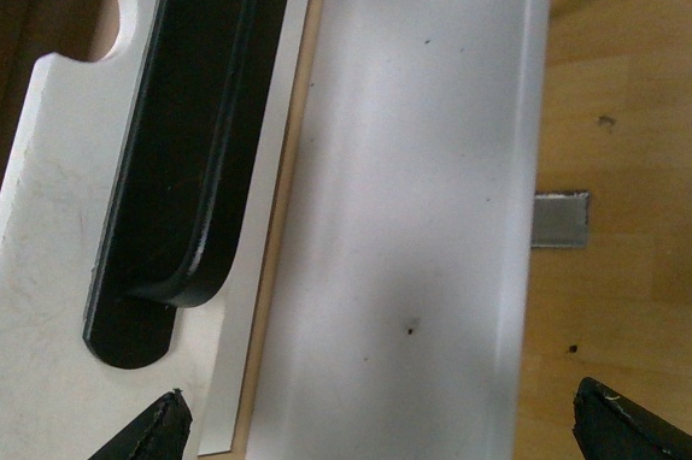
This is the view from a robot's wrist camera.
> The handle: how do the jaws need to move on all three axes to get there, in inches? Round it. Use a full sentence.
Seen from the gripper's frame, the fingertips reach the handle by moving 2 in to the left, 1 in up and 2 in forward.
